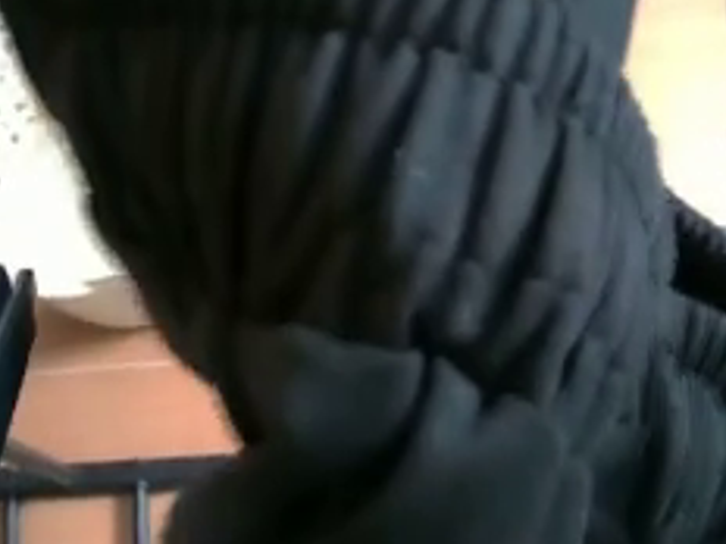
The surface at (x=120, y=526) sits one hundred twenty-seven centimetres from the camera.
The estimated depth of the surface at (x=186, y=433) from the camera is one hundred thirty-two centimetres.
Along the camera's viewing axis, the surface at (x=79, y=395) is one hundred thirty-three centimetres out.
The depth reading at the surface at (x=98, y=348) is one hundred thirty-six centimetres.
